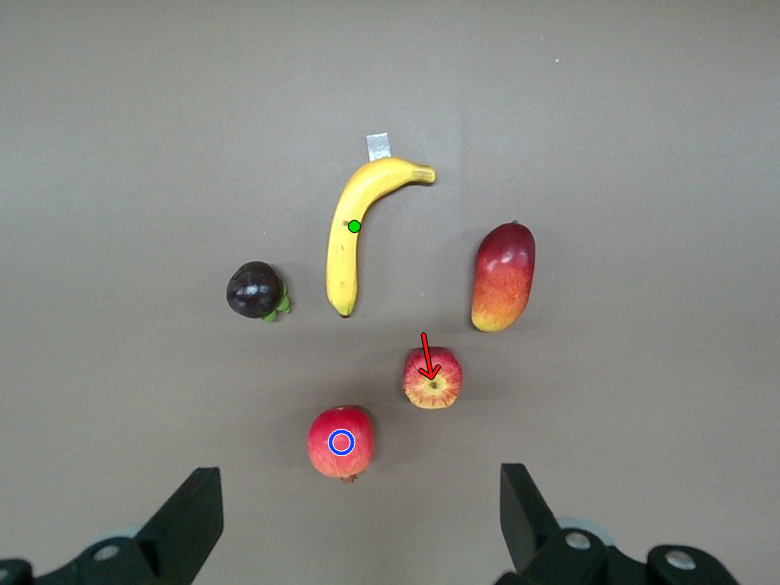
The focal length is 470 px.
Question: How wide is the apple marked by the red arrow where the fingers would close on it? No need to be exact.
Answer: 6 centimetres

